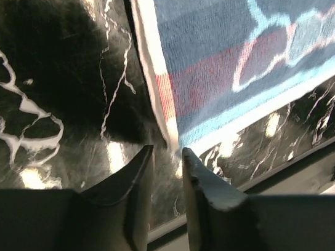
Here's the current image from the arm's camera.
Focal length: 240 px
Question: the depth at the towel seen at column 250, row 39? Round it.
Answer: 14 centimeters

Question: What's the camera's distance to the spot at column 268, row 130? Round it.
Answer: 22 centimeters

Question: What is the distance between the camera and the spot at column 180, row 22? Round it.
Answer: 12 centimeters

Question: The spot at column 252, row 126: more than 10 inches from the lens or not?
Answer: nope

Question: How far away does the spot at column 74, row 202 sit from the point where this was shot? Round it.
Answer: 4 centimeters

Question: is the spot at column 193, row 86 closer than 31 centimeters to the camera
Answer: yep

